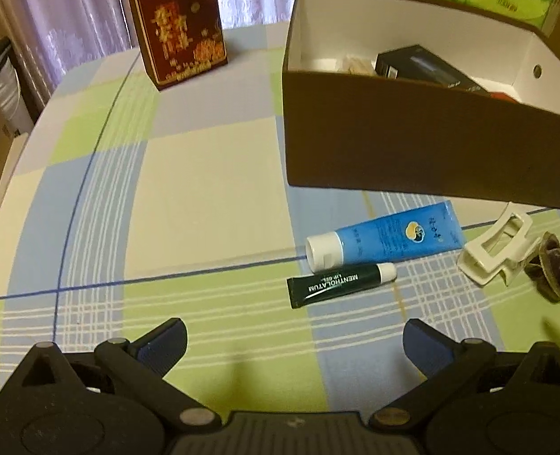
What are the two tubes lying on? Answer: The two tubes are lying on the checked tablecloth.
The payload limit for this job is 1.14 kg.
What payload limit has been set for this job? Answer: The payload limit for this job is 1.14 kg.
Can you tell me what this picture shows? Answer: A gripper's black fingers reach over a table with a checked cloth, where a dark green tube, a blue tube with a white cap and a few other small items lie near a brown box.
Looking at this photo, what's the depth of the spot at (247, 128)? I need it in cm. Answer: approx. 34.9 cm
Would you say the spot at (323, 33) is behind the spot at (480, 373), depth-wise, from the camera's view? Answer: yes
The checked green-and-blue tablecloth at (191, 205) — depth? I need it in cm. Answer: approx. 29.5 cm
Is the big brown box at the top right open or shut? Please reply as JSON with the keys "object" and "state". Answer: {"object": "big brown box", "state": "open"}
